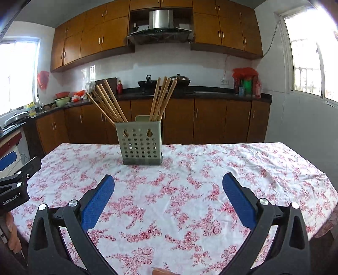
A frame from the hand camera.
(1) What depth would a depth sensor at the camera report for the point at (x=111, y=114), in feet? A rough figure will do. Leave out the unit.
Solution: 1
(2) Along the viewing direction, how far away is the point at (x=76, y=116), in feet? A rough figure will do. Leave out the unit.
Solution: 5
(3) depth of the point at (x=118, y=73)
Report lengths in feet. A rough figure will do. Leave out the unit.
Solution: 6
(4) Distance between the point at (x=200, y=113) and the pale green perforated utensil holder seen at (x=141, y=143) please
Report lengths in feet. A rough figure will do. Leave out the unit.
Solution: 4
